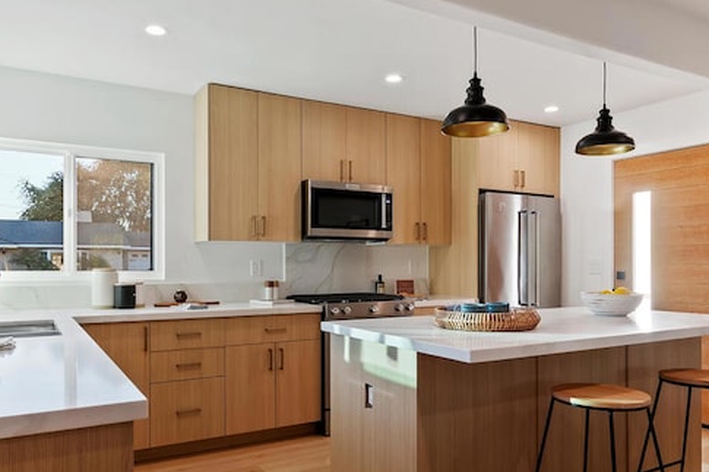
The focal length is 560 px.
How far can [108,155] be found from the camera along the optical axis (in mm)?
3871

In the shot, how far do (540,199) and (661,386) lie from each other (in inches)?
97.0

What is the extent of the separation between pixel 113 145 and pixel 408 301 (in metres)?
2.37

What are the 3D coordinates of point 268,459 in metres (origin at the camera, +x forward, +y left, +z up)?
(3.32, 0.52, -1.36)

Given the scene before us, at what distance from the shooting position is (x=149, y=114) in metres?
3.97

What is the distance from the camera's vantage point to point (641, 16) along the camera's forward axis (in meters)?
2.71

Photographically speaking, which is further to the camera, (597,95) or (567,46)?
(597,95)

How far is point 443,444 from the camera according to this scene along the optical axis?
2064mm

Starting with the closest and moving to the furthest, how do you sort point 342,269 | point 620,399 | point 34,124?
1. point 620,399
2. point 34,124
3. point 342,269

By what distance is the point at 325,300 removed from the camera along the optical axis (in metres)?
4.04

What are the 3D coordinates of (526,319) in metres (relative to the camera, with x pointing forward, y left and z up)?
(2.24, -0.69, -0.34)

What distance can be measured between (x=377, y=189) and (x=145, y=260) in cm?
181

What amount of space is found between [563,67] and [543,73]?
5.8 inches

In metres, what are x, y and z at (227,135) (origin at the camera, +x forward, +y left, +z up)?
(3.90, 0.88, 0.70)

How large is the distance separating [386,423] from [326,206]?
2223 mm

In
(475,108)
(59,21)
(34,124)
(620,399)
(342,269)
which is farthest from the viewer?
(342,269)

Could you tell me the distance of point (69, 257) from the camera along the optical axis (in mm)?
3681

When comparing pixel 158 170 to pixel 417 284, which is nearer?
pixel 158 170

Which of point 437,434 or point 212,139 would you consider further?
point 212,139

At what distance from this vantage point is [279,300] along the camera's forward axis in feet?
13.6

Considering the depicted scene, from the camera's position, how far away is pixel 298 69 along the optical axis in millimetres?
3576

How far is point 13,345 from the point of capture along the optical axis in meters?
1.83

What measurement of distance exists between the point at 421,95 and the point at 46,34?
2440 millimetres
